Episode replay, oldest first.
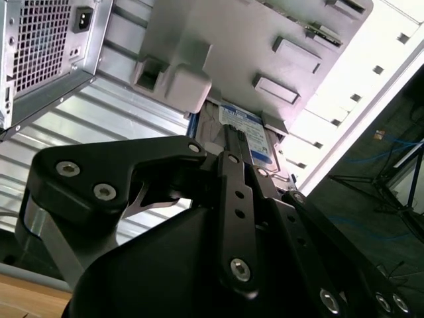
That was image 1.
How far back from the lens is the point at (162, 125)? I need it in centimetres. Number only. 37.3
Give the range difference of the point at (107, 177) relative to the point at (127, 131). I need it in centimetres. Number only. -30.1
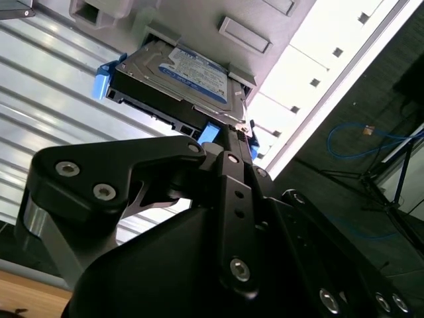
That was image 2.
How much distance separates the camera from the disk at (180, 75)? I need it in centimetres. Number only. 20.3
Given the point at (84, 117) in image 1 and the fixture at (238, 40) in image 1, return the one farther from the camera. point at (84, 117) in image 1
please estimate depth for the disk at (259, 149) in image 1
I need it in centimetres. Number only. 26.4
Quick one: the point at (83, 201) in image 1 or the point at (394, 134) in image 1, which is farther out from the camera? point at (394, 134) in image 1
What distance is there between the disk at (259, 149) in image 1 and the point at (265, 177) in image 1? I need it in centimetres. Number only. 13.9
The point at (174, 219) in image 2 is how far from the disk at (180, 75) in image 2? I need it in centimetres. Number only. 14.7
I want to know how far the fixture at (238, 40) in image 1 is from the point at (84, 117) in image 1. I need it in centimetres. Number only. 23.6
